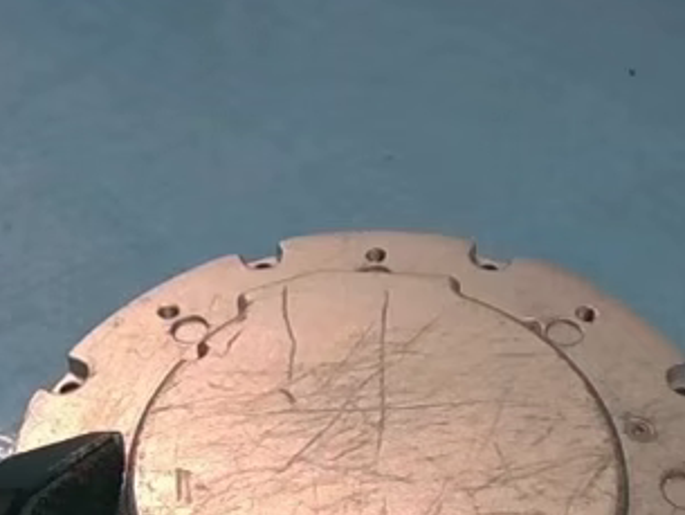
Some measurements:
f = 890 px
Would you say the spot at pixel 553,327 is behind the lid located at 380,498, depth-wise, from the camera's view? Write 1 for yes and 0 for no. 1
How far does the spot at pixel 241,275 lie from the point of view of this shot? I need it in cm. 12.6 centimetres
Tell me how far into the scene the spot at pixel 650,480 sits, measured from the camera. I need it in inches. 3.8 inches
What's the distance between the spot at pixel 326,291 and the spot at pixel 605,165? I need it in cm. 15.0 centimetres
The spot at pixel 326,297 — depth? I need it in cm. 11.5 centimetres
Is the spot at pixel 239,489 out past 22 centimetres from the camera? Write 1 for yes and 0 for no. 0
